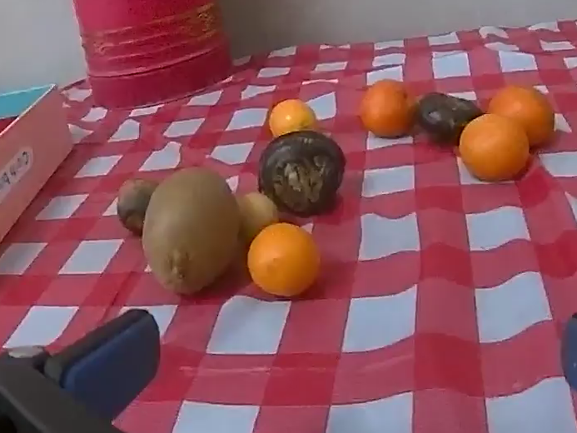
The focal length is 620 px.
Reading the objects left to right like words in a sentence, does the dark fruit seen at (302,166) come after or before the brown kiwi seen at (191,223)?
after
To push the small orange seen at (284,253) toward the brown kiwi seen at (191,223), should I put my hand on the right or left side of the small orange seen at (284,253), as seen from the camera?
right
